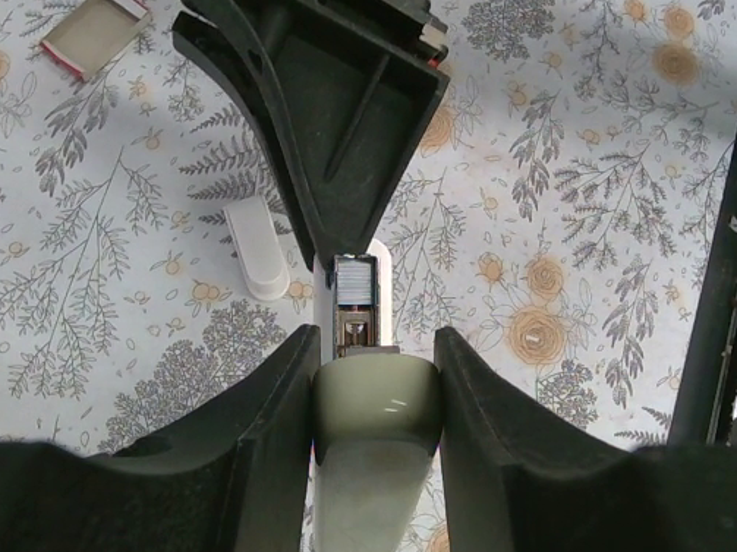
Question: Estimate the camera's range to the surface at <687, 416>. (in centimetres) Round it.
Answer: Approx. 39 cm.

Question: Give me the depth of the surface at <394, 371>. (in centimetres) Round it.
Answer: Approx. 12 cm.

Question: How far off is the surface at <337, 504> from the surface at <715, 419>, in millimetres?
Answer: Approx. 354 mm.

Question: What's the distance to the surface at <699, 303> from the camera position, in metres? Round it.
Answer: Approx. 0.40 m.

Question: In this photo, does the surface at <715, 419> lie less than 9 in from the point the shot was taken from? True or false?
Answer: False.

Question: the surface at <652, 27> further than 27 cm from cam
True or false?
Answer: True.

